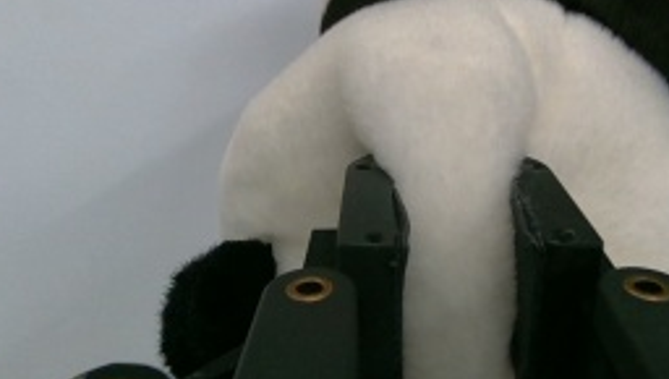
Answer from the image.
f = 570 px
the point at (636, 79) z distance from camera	13 centimetres
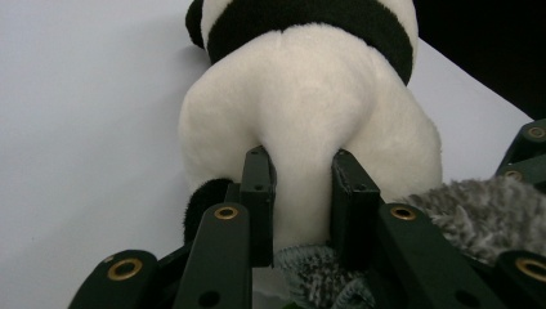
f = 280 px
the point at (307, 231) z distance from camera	9 centimetres
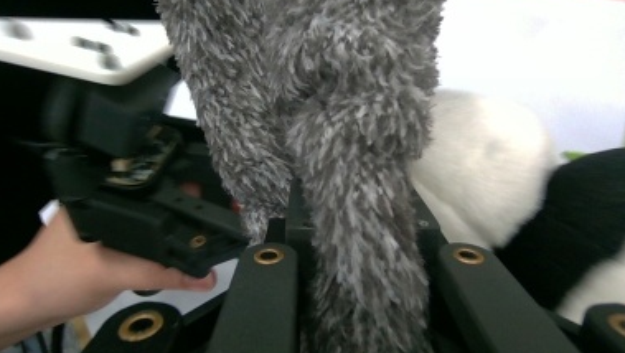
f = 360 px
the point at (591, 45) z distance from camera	28 centimetres
